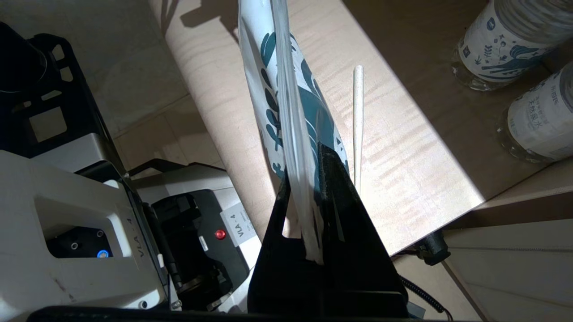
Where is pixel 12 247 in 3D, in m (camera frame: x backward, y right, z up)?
(-0.213, -0.209, -0.064)

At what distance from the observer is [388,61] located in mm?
322

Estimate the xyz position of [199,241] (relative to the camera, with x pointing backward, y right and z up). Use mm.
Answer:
(-798, -252, -220)

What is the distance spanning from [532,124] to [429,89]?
0.102 metres

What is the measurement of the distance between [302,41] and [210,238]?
62.2 cm

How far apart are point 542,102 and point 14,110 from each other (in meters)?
0.698

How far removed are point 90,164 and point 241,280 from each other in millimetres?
484

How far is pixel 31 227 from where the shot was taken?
0.780 ft

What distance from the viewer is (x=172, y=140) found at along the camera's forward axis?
1146 millimetres

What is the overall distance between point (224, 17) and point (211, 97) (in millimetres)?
108

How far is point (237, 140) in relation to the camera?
0.304 m

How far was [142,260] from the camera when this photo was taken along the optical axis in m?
0.396

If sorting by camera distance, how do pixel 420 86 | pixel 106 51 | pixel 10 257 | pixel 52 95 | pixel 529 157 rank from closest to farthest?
1. pixel 10 257
2. pixel 529 157
3. pixel 420 86
4. pixel 52 95
5. pixel 106 51

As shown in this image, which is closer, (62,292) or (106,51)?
(62,292)

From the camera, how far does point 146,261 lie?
0.405 meters

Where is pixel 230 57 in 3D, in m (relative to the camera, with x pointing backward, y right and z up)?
(-0.331, -0.069, 0.122)

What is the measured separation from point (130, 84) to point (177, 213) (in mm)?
729

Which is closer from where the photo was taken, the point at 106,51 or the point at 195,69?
the point at 195,69

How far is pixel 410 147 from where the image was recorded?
0.292 metres

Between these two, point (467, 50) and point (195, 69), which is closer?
point (467, 50)

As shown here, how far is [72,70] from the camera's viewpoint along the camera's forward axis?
494mm

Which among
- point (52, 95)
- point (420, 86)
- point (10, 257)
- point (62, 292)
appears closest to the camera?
point (10, 257)

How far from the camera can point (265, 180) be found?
0.289m
